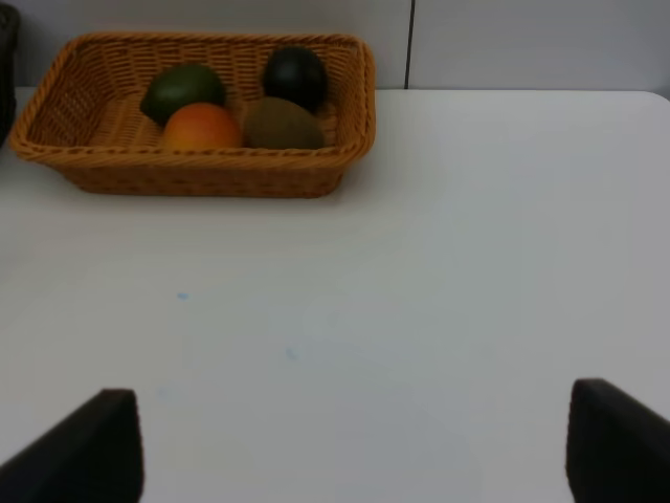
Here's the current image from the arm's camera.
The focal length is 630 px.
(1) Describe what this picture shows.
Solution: A brown woven basket holding an orange fruit and three darker green, brownish and black fruit-like items sits at the back of a mostly empty white table, with dark gripper fingers at the bottom corners.
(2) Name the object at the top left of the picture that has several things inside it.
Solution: It is a brown woven basket.
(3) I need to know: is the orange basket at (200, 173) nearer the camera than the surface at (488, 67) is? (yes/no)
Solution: Yes
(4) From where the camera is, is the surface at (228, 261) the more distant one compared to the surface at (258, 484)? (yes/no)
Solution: Yes
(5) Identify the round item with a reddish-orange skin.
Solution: It looks like a peach or a similar round orange fruit.
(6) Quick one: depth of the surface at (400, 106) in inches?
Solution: Looks like 24.9 inches.
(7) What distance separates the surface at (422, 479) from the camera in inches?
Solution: I'd estimate 14.9 inches.
